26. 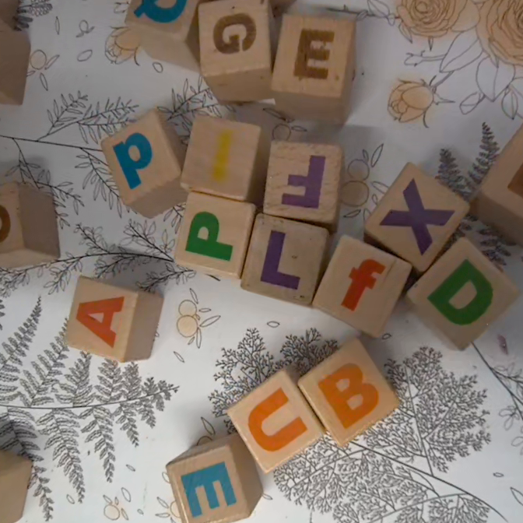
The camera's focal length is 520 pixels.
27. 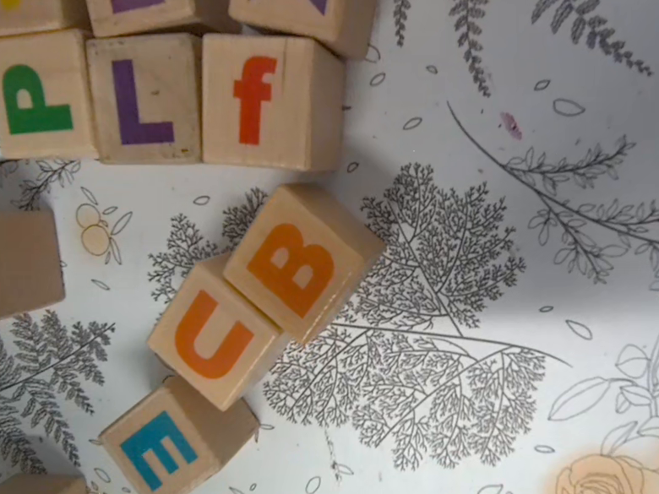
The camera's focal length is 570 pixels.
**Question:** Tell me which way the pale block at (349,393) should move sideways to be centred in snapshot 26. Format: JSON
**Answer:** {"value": "left"}

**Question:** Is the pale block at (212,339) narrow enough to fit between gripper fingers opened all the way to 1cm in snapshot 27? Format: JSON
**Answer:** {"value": false}

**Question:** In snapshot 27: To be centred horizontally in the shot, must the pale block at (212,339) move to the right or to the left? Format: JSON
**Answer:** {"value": "right"}

